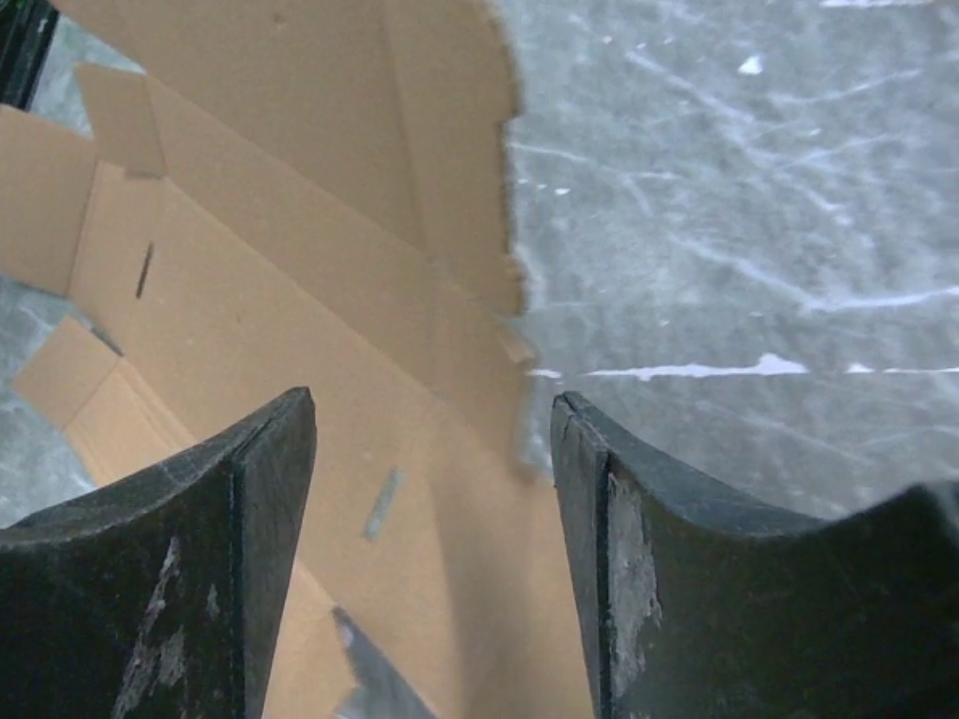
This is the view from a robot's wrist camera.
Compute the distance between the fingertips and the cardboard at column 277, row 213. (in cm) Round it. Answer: About 11 cm
